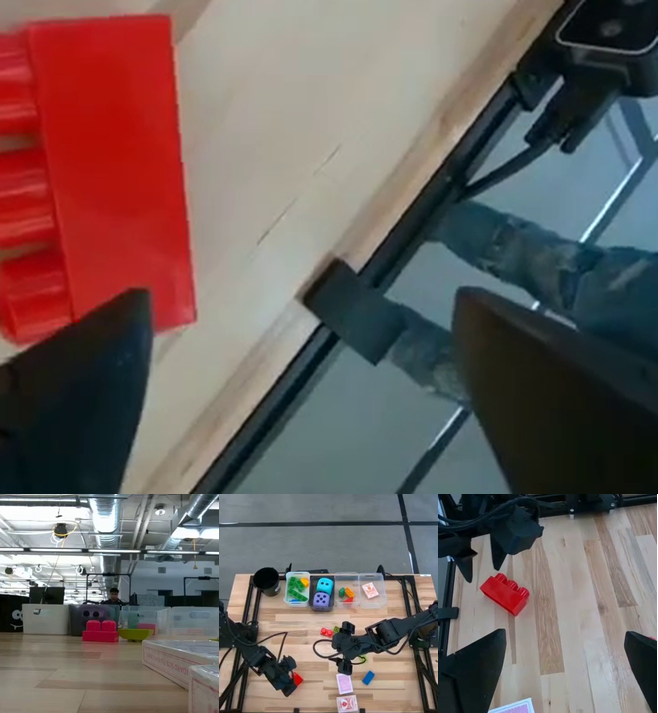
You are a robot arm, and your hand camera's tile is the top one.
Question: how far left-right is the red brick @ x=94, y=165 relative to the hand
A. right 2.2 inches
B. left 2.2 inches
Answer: B.

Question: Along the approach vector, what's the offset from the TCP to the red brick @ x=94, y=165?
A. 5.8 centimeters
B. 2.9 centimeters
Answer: A.

